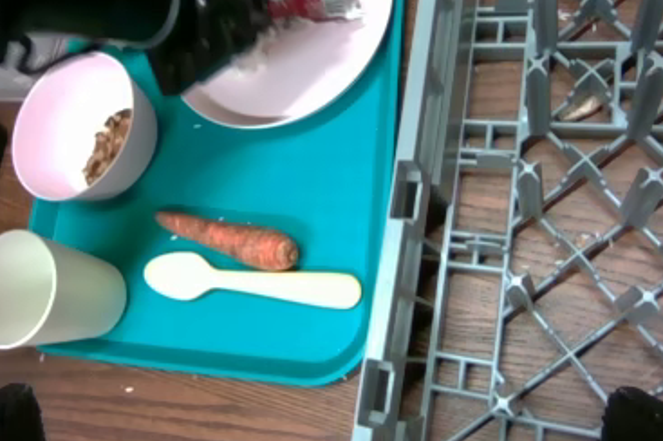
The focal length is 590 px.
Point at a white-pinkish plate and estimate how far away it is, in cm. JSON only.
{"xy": [259, 96], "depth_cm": 44.0}
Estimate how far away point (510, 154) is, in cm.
34.9
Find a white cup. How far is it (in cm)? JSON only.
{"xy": [46, 291], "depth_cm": 39.8}
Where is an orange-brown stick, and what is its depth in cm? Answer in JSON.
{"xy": [259, 246], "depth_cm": 38.5}
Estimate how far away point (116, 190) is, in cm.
44.8
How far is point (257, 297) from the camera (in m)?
0.405
